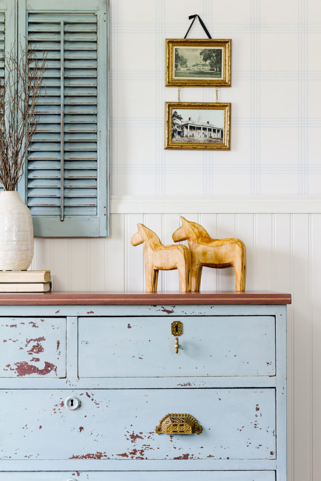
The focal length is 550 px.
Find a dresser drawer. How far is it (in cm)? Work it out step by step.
Location: (193, 348)
Edges: (79, 347), (274, 345)
Apparent size = sqrt((274 - 79)**2 + (347 - 345)**2) = 195 px
Actual size ~ 41.7 cm
Depth = focal length * actual size / apparent size = 550 * 41.7 / 195 = 117.6 cm
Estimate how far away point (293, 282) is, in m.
1.457
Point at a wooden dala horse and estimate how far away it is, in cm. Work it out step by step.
Location: (212, 252)
Edges: (177, 229), (245, 274)
Apparent size = sqrt((245 - 177)**2 + (274 - 229)**2) = 82 px
Actual size ~ 19.8 cm
Depth = focal length * actual size / apparent size = 550 * 19.8 / 82 = 132.8 cm
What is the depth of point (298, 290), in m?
1.457
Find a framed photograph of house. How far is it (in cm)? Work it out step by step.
Location: (198, 62)
Edges: (166, 62), (230, 63)
Apparent size = sqrt((230 - 166)**2 + (63 - 62)**2) = 64 px
Actual size ~ 16.9 cm
Depth = focal length * actual size / apparent size = 550 * 16.9 / 64 = 145.2 cm
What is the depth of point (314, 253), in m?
1.462
